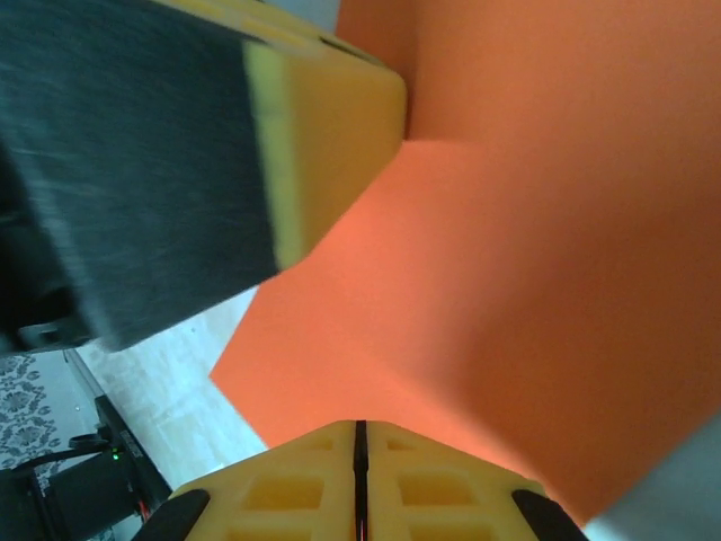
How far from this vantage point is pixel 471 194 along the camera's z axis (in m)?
0.09

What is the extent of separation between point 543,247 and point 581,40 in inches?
1.28

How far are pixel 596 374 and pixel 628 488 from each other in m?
0.02

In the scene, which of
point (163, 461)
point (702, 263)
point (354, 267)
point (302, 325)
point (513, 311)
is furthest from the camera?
point (163, 461)

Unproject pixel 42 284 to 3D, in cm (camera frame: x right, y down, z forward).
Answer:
(-5.6, 0.2, 7.7)

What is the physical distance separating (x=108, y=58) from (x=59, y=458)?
0.45m

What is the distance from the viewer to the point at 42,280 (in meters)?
0.08

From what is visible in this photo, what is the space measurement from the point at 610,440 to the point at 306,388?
9.5 centimetres

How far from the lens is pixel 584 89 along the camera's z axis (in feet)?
0.22

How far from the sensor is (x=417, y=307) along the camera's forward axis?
0.337 feet

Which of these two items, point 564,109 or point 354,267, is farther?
point 354,267

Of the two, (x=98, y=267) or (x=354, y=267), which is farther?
(x=354, y=267)

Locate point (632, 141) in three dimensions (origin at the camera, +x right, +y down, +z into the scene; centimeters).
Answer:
(3.9, -1.9, 6.3)

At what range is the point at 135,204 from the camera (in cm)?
6.0

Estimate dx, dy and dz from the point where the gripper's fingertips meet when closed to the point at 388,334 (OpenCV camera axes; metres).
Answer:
(0.006, -0.020, 0.019)

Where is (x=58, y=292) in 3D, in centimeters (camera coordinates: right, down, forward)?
(-5.4, 0.3, 7.9)

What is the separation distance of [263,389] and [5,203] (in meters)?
0.12

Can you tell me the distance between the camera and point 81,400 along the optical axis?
0.59 metres

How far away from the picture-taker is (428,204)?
0.09 m

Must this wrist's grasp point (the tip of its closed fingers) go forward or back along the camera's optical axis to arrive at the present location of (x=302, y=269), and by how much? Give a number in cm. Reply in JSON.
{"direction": "forward", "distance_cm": 3.9}

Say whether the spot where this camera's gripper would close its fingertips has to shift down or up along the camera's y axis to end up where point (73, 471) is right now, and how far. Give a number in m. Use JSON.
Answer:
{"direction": "down", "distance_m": 0.131}

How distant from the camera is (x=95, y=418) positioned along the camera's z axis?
555 mm

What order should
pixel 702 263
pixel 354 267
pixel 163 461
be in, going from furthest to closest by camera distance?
pixel 163 461 → pixel 354 267 → pixel 702 263

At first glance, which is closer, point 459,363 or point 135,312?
point 135,312

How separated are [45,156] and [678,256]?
85 millimetres

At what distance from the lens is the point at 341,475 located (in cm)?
6.8

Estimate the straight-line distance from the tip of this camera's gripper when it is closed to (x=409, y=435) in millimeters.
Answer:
16
